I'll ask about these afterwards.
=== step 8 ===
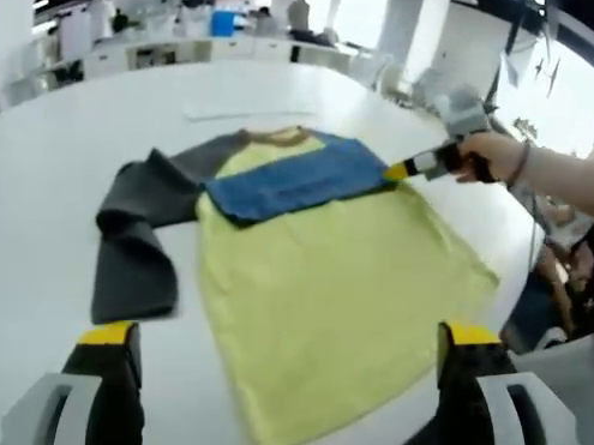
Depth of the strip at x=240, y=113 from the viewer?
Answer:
48.9 centimetres
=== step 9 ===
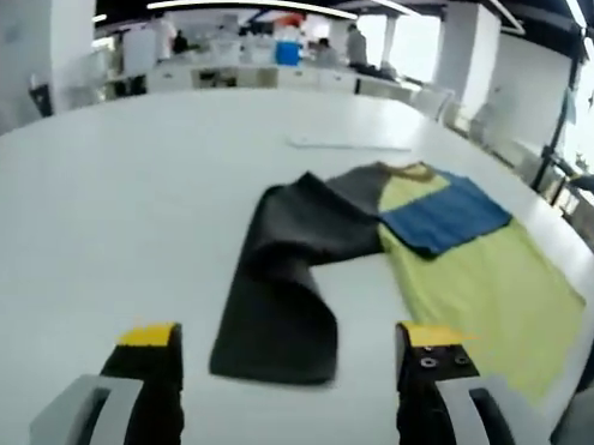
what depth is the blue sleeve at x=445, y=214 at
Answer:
32.6 centimetres
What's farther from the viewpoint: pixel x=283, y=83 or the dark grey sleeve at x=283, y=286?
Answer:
pixel x=283, y=83
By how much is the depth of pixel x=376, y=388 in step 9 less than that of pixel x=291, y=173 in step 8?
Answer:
20.9 centimetres
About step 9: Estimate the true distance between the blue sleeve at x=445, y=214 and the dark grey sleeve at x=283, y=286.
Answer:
26.6 centimetres
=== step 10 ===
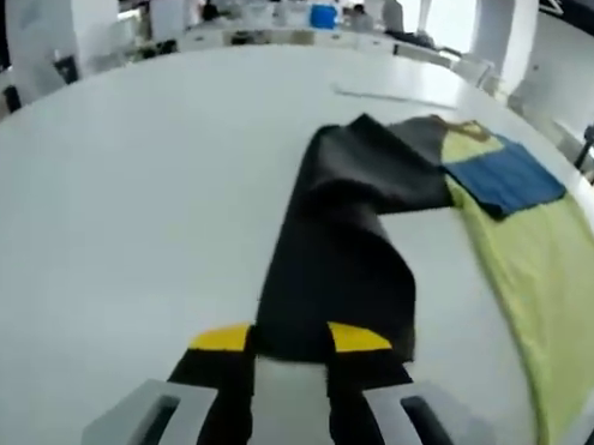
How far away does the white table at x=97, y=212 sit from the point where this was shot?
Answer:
16.7 centimetres
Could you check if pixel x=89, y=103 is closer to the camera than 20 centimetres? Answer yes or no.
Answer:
no
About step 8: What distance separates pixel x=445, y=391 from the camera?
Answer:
6.8 centimetres
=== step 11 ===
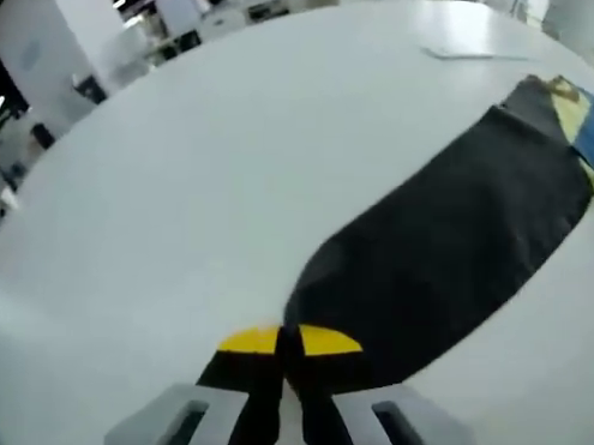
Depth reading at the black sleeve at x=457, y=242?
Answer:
12.8 centimetres
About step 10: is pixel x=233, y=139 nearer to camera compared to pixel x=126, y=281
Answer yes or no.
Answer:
no
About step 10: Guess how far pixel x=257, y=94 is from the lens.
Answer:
35.3 centimetres
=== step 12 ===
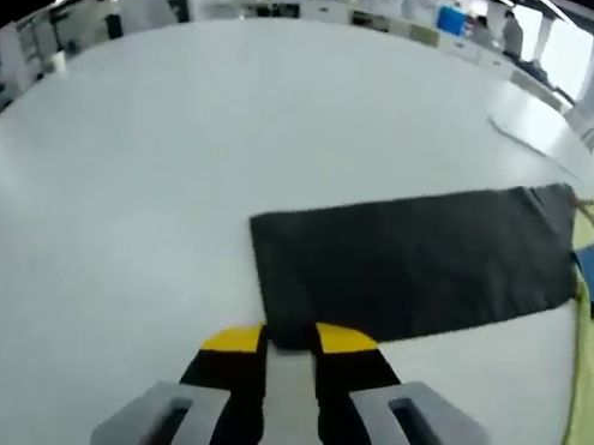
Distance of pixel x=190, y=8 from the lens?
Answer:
146.8 centimetres
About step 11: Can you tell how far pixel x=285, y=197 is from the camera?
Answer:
18.5 centimetres
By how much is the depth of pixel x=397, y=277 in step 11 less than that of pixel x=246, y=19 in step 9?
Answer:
461.2 centimetres
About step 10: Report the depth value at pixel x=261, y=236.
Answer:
16.4 centimetres
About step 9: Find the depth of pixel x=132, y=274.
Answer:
19.1 centimetres
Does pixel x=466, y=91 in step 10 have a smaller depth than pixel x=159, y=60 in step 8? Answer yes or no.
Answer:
yes
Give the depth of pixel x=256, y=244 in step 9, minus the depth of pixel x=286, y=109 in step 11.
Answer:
-4.1 centimetres
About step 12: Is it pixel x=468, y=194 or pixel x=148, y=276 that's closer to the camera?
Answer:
pixel x=148, y=276
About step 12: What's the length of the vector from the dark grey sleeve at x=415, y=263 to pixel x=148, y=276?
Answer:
16.5 centimetres
